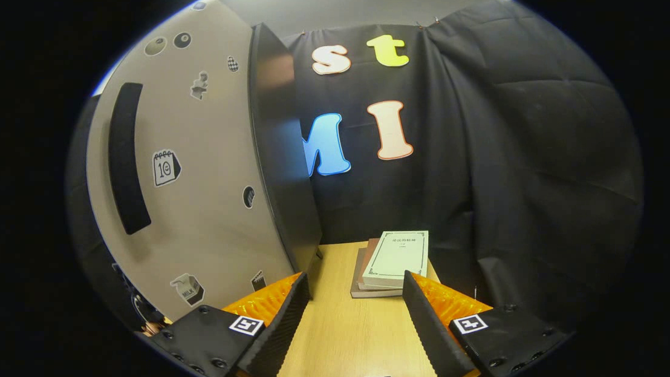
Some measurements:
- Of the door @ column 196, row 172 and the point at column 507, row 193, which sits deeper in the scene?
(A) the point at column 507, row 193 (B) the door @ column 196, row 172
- (A)
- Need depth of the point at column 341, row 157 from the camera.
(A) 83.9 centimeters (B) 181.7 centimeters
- (A)
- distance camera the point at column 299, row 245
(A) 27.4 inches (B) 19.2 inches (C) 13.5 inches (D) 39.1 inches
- (B)
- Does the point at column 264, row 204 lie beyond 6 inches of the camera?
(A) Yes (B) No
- (A)
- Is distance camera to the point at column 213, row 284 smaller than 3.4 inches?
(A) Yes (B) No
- (B)
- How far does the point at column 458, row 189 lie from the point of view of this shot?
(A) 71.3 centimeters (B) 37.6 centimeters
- (A)
